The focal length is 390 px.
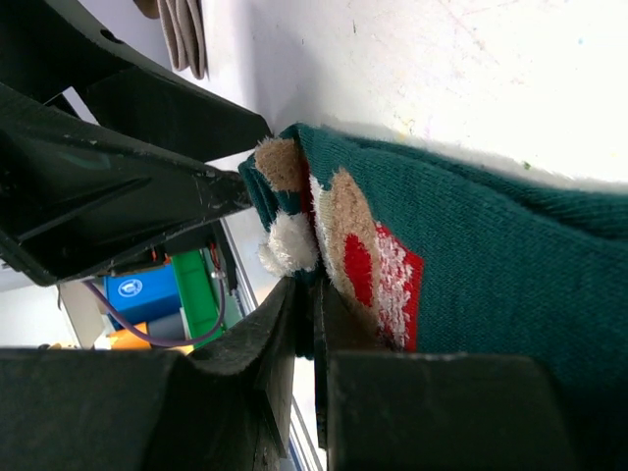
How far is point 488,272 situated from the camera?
0.07m

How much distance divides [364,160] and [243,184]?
0.210 feet

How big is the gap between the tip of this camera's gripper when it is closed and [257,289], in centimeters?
19.7

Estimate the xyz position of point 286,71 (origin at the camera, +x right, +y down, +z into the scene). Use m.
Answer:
(-0.014, -0.061, 0.145)

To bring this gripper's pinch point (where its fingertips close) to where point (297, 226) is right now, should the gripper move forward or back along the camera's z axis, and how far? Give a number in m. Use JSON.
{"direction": "back", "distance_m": 0.023}

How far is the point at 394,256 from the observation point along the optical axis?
87 millimetres

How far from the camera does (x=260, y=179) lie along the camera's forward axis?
127 mm

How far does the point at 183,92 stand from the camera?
16.9 centimetres

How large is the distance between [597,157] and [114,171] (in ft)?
0.45

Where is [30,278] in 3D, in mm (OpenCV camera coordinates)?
(-111, 17, 146)

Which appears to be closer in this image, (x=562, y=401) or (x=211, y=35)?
(x=562, y=401)

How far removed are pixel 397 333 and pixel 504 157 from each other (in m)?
0.05

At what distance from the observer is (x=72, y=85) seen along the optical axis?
170 millimetres

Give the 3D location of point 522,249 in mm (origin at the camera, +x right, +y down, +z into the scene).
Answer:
(30, 2, 58)

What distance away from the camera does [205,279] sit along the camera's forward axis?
32.40 inches

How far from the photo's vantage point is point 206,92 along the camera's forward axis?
0.17 m

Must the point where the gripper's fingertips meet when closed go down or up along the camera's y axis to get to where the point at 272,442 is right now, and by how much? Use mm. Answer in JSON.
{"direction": "down", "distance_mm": 18}

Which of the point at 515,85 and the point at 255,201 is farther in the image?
the point at 255,201

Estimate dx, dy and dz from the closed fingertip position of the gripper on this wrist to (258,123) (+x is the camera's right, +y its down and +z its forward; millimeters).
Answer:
(-24, -69, 28)

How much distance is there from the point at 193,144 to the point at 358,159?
0.12 m

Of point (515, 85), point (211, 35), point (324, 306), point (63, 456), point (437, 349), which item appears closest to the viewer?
point (63, 456)

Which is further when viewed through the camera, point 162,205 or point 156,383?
point 162,205

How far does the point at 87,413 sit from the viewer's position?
0.03 metres

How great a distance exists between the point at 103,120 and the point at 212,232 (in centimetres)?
30.9

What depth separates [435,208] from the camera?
0.07m

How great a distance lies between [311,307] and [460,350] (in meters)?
0.05

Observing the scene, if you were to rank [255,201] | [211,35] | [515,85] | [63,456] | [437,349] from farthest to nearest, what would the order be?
[211,35], [255,201], [437,349], [515,85], [63,456]
